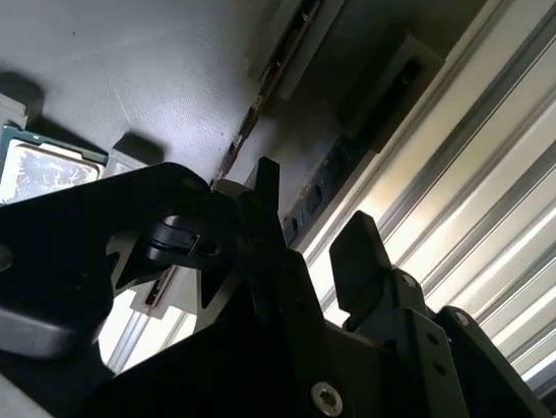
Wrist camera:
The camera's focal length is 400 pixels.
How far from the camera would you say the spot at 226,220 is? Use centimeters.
Roughly 10.7 cm.
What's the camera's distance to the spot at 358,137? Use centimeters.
13.8 cm from the camera.
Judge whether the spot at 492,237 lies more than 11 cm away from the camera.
Yes.
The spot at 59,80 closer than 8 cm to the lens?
No.
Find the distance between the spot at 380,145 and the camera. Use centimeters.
I'd say 13.3 cm.
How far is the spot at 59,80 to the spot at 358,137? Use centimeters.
Approximately 10.8 cm.
